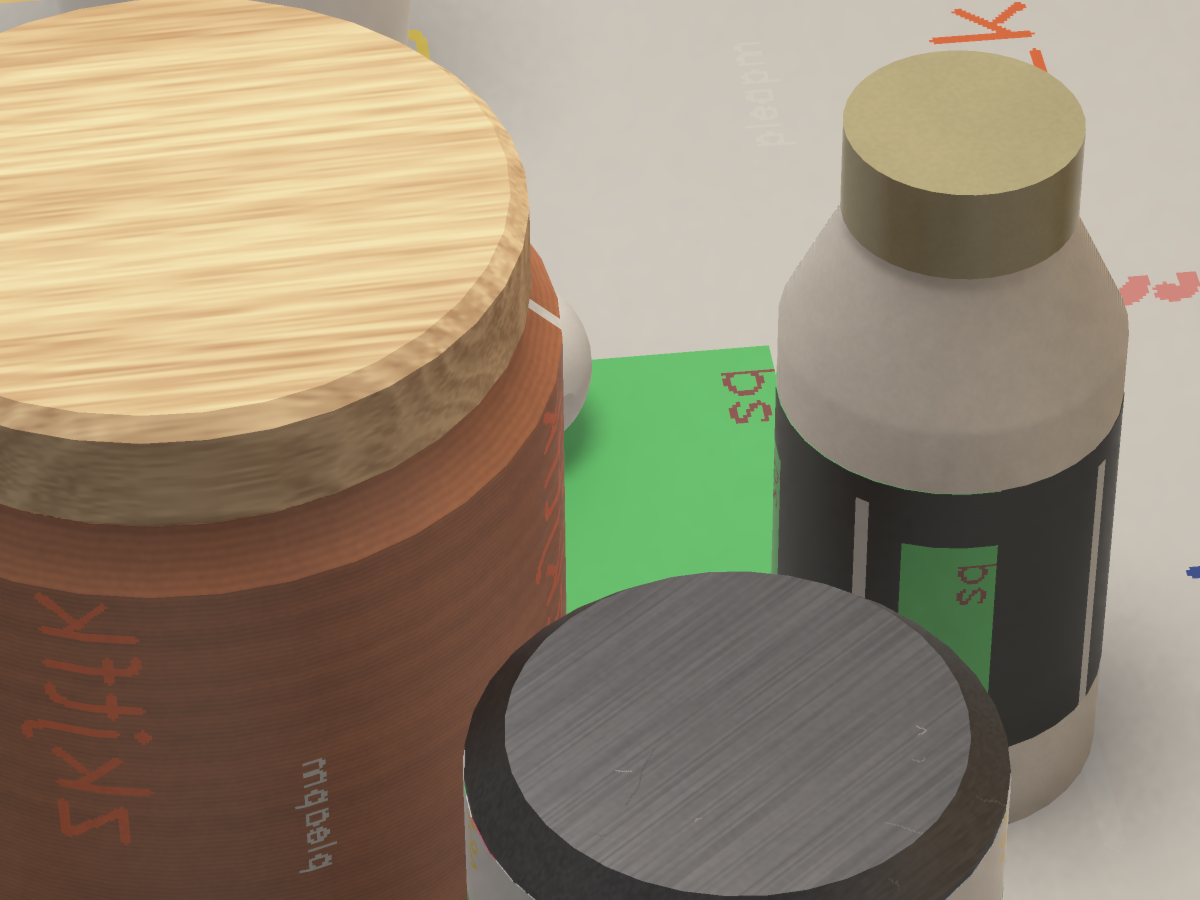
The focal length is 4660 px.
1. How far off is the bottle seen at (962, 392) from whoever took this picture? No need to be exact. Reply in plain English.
Approximately 578 mm.
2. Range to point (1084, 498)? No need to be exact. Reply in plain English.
I'd estimate 597 mm.
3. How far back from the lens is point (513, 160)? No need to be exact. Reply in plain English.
It's about 504 mm away.
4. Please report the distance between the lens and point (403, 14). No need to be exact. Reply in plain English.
711 mm.
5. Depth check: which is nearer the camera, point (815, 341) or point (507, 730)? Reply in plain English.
Point (507, 730).
